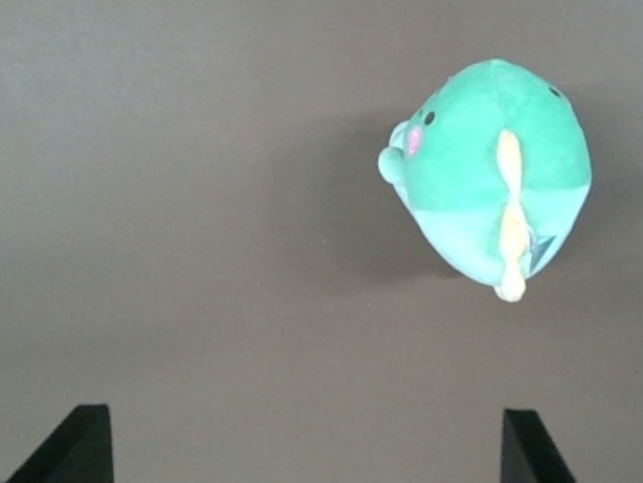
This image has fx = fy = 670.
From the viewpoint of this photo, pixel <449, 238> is 36.6 centimetres away.
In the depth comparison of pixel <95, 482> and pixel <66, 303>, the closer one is pixel <95, 482>.
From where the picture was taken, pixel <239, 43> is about 51.3 centimetres away.
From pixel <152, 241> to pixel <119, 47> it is 15.8 centimetres.
